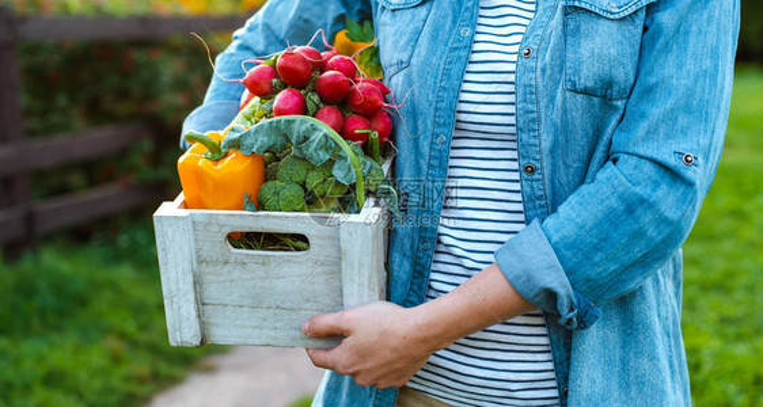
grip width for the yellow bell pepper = 8.9 cm
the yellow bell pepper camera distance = 114.0 cm
